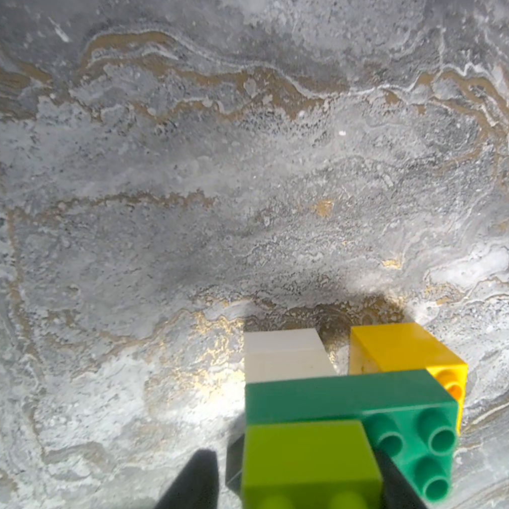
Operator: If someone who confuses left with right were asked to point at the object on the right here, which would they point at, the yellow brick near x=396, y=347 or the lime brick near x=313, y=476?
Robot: the lime brick
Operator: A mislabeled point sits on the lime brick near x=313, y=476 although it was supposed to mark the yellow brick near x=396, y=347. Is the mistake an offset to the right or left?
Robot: left
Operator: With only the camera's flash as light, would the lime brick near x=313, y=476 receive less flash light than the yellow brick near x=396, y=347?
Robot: no
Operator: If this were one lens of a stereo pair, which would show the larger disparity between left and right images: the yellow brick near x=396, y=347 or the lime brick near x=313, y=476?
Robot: the lime brick
